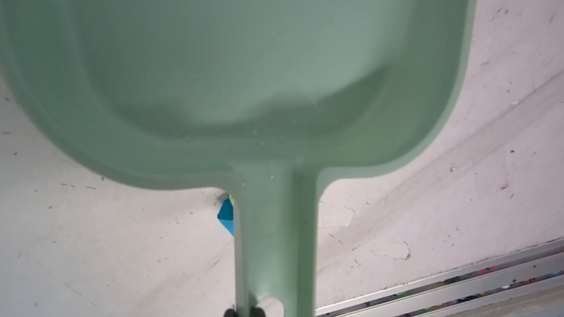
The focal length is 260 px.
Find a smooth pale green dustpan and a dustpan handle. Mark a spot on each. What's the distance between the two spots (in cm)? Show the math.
Smooth pale green dustpan: at (268, 76), depth ≈ 10.8 cm
Dustpan handle: at (276, 201), depth ≈ 8.7 cm
Gap in the image plane ≈ 4.8 cm
Depth gap = 10.8 − 8.7 = 2.1 cm
Distance = √(gap in the image plane² + depth gap²) = √(4.8² + 2.1²) = 5.2 cm
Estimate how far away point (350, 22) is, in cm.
10.5
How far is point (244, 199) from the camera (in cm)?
8.2
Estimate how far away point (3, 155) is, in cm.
12.7
